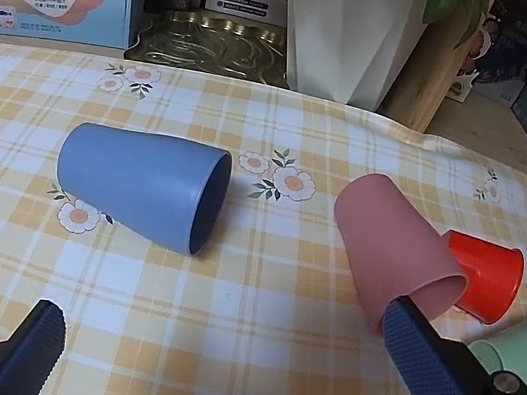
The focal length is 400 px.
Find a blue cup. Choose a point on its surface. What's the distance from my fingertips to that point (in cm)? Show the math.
Where the fingertips would meet: at (220, 290), depth: about 13.1 cm
Blue cup: at (161, 185), depth: about 22.6 cm
Forward = object depth - fingertip depth = 22.6 - 13.1 = 9.5 cm
Right of the fingertips: about -3.4 cm
Down from the fingertips: about -3.6 cm
Distance = sqrt(forward^2 + right^2 + down^2) = sqrt(9.5^2 + (-3.4)^2 + (-3.6)^2) = 10.7 cm
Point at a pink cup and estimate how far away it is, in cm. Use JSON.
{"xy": [397, 254], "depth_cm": 22.6}
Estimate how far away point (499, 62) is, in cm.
57.9
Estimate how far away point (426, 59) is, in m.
0.377
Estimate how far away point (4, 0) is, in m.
0.441
